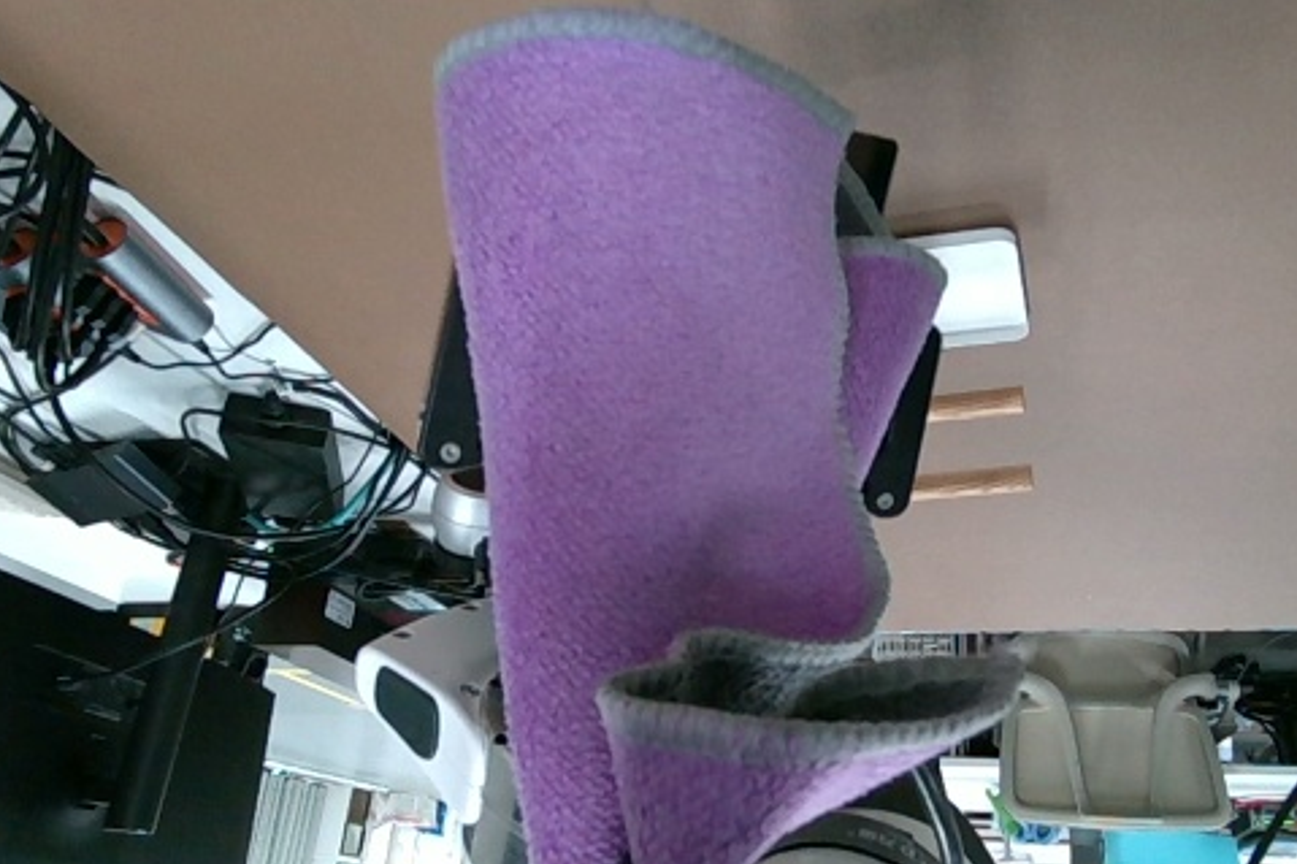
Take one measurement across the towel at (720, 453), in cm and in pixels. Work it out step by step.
True span ≈ 12.3 cm
Endpoints: (650, 18), (782, 833)
Apparent span = √((782 − 650)² + (833 − 18)²) = 826 px
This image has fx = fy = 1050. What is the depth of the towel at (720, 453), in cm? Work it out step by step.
Distance = focal length × true span / apparent span = 1050 × 12.3 / 826 = 15.6 cm
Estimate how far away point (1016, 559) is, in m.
0.942
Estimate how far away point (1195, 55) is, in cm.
44.8
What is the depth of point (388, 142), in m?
0.529
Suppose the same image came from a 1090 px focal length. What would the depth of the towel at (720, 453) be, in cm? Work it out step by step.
Distance = focal length × true span / apparent span = 1090 × 12.3 / 826 = 16.2 cm
